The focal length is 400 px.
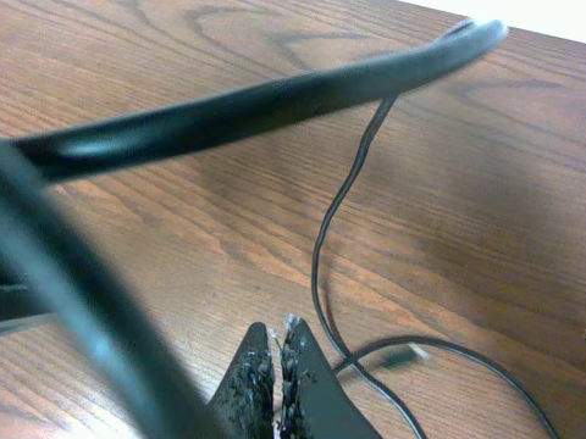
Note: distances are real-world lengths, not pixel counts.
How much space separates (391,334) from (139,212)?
0.251 metres

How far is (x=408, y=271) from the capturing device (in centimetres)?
35.0

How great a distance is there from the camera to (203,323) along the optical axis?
1.097 feet

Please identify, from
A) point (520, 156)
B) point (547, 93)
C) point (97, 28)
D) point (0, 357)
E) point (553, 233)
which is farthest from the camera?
point (97, 28)

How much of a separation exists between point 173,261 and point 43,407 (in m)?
0.158

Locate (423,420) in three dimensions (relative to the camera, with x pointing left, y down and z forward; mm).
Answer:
(-99, 154, 310)

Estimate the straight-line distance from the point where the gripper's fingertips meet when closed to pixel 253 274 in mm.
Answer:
256

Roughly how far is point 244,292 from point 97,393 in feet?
0.479

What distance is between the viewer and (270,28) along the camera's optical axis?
44.7 centimetres

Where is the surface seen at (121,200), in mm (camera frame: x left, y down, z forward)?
(167, -18, 374)

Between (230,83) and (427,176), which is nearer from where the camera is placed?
(427,176)

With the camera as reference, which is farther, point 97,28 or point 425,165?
point 97,28

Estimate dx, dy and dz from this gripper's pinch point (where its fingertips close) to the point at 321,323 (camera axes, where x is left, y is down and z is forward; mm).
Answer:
(-30, 53, 239)

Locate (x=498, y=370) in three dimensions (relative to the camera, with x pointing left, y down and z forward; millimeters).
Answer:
(-162, 119, 321)

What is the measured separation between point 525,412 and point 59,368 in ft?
1.231

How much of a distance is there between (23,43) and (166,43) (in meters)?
0.175

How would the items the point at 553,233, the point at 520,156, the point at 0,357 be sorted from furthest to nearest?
the point at 520,156, the point at 553,233, the point at 0,357

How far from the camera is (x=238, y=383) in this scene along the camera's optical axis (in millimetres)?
70

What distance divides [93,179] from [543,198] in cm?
42.8

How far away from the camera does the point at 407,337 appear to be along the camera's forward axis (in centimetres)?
33.1

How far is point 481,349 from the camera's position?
0.328 metres

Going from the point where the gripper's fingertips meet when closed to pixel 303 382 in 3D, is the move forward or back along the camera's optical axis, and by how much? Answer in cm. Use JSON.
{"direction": "back", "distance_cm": 2.9}

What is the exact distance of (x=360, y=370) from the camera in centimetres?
31.9

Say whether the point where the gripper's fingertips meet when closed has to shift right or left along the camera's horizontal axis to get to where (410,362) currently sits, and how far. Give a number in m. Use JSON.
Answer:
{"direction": "right", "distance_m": 0.100}

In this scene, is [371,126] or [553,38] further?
[553,38]

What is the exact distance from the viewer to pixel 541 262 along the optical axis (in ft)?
1.156

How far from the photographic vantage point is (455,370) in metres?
0.322
